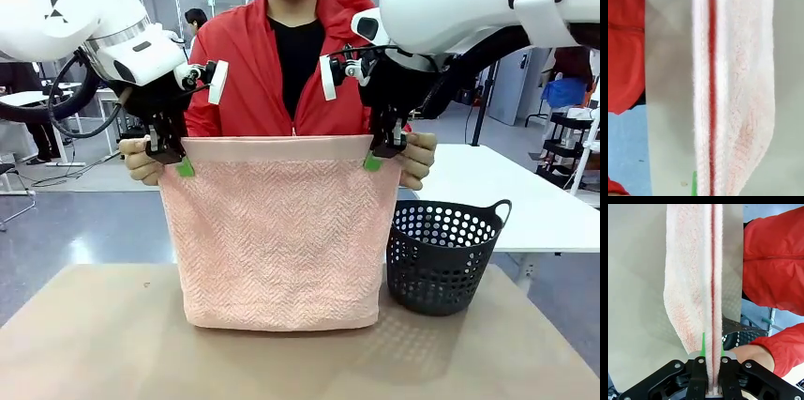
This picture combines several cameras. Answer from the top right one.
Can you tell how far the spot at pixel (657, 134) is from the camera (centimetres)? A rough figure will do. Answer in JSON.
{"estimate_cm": 60}
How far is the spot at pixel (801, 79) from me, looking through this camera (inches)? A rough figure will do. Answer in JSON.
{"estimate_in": 18}
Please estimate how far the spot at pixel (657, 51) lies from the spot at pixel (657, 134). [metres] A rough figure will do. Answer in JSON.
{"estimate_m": 0.21}
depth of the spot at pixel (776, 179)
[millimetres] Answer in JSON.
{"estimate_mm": 502}
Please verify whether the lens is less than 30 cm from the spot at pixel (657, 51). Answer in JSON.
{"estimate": false}
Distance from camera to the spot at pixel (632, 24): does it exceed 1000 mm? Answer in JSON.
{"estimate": false}
